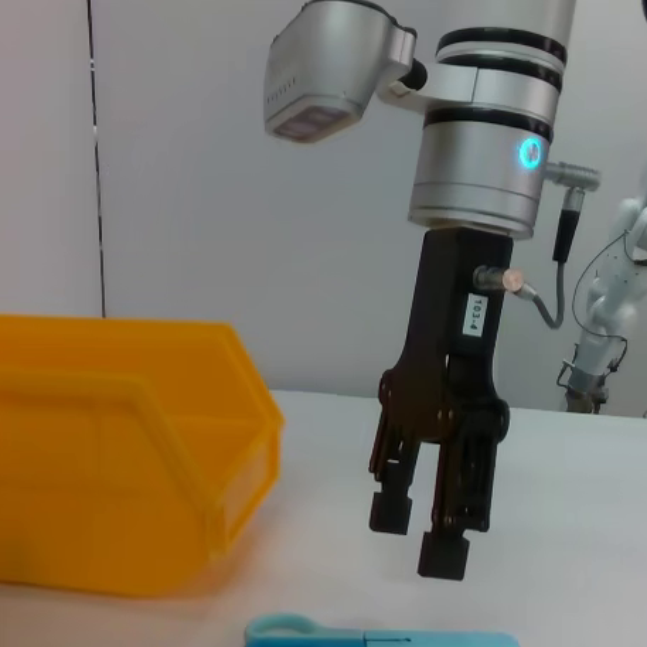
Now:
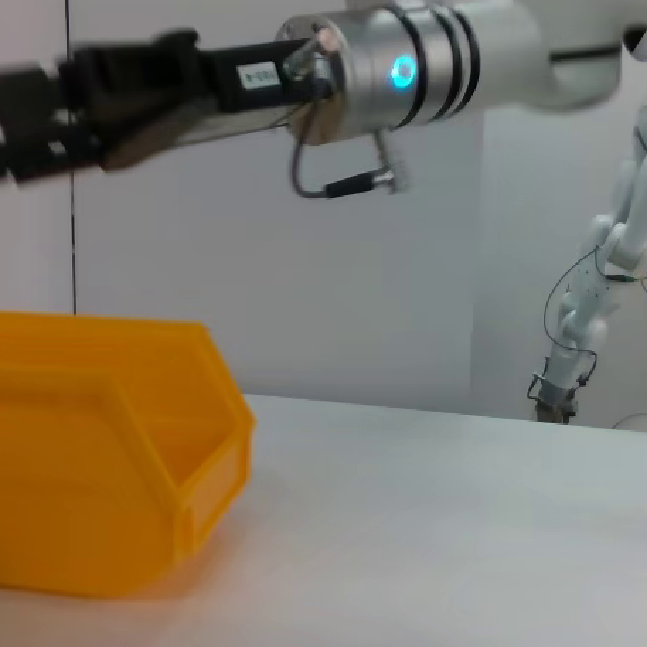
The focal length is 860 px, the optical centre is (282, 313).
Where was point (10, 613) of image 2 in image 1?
[49, 612]
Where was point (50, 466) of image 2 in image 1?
[84, 469]
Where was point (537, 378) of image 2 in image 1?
[566, 365]
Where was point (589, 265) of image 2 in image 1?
[617, 250]
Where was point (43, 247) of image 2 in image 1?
[71, 248]
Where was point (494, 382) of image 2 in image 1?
[523, 370]
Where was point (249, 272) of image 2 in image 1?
[275, 268]
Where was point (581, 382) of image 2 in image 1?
[611, 369]
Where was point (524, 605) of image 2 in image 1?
[555, 599]
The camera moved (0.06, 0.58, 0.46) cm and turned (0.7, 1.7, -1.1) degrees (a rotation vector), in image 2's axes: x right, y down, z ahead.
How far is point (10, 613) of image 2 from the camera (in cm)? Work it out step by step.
Same point in image 1: (49, 612)
Lens distortion: small
Without the rotation = (49, 612) rotated by (-0.7, -1.7, 1.1) degrees = (14, 622)
Shift in y = 622 − 613 = 9 px, too small to triangulate
Depth ≈ 41.8 cm
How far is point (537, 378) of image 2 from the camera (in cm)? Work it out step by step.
Same point in image 1: (566, 365)
Lens distortion: small
Without the rotation = (566, 365) rotated by (-0.7, -1.7, 1.1) degrees = (537, 380)
Shift in y = 380 − 378 = 2 px, too small to triangulate
Depth ≈ 201.3 cm
